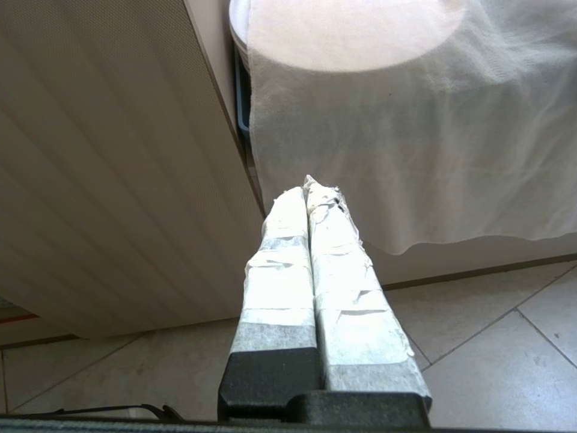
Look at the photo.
How much more distant from the viewpoint is the spot at (455, 358) than the white cloth located at (454, 138) (centimeters)? Use a full sentence.
Answer: Seen from the camera, the spot at (455, 358) lies further off than the white cloth located at (454, 138) by about 25.4 centimeters.
How far into the scene is the closed fluted door located at (51, 169), counting from the camera (centimeters)? Use a full sentence.
Answer: The closed fluted door located at (51, 169) has a depth from the camera of 35.2 centimeters.
Which has the lower depth value, the tiled floor located at (520, 354) or the spot at (198, 119)? Use a full sentence.
Answer: Comparing the tiled floor located at (520, 354) and the spot at (198, 119), the smaller distance from the camera belongs to the spot at (198, 119).
How do the spot at (49, 128) and the spot at (454, 403) compare, which is closer to the camera? Use a full sentence.
Answer: Comparing the spot at (49, 128) with the spot at (454, 403), the nearer to the camera is the spot at (49, 128).
Find which of the spot at (354, 69) and the spot at (555, 207) lies farther from the camera. Use a full sentence.
Answer: Between the spot at (354, 69) and the spot at (555, 207), the more distant from the lens is the spot at (555, 207).
The spot at (195, 273) is less than 20 centimeters from camera, true? Write 1 for yes and 0 for no.
Answer: 0
How far is the closed fluted door located at (51, 169) away from the white cloth located at (454, 138) (centimeters)? Use a full sentence.
Answer: In the real scene, the closed fluted door located at (51, 169) and the white cloth located at (454, 138) are separated by 39.3 centimeters, point to point.
